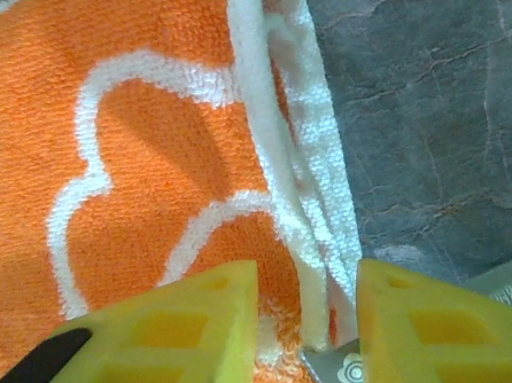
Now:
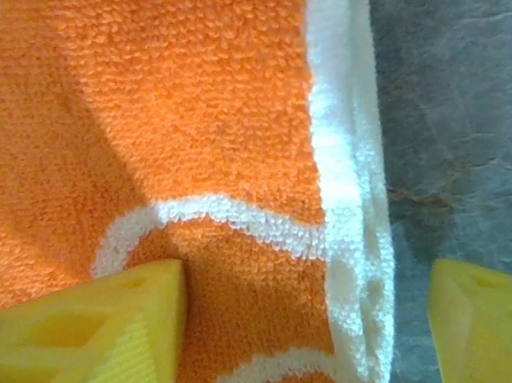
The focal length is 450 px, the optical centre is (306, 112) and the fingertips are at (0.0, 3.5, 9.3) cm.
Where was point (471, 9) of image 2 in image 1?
[355, 93]
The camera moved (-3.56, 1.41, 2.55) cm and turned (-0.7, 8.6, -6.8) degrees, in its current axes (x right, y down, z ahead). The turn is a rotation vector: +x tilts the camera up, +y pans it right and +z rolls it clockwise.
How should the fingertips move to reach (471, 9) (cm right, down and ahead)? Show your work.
Match in image 1: (355, 93)
Lens distortion: small
Corrected for the turn = (355, 93) rotated by (0.7, -8.6, 6.8) degrees = (290, 90)
Parallax in x = 290 − 471 = -181 px
Pixels from centre = 290 − 306 = -16 px
Depth = (focal length × move right − pixels from centre × move ahead) / parallax = (450 × (-3.56) − (-16) × 2.55) / (-181) = (-1602 − (-40.8)) / (-181) = -1561.2 / (-181) = 8.6 cm
Right of the camera = (x − centre x) × depth / focal length = (471 − 306) × 8.6 / 450 = 3.2 cm
Down from the camera = (y − centre y) × depth / focal length = (9 − 112) × 8.6 / 450 = -2.0 cm
Offset = (right, down, depth) − fingertips = (3.2, -2.0, 8.6) − (0.0, 3.5, 9.3) = (3.2, -5.5, -0.7) cm
Would the fingertips close on that exact spot? no
